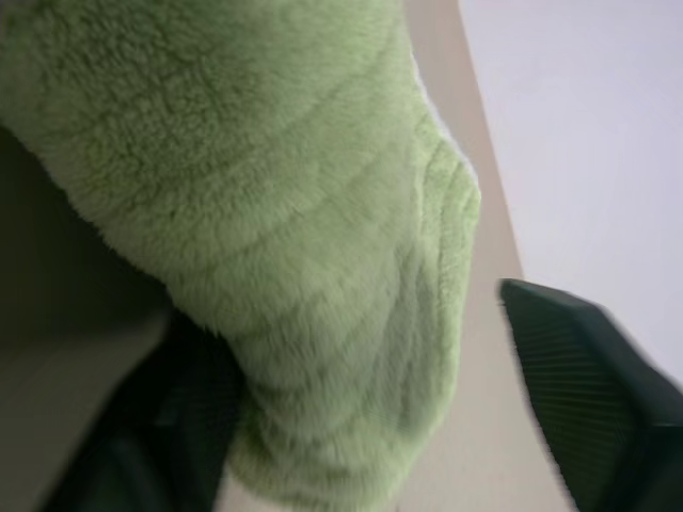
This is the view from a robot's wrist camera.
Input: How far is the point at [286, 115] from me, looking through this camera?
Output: The range from the camera to the point at [286, 115] is 58 millimeters.
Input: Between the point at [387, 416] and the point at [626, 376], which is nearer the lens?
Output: In the depth comparison of the point at [626, 376] and the point at [387, 416], the closer one is the point at [626, 376].
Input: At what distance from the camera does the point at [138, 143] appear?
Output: The range from the camera to the point at [138, 143] is 55 millimeters.
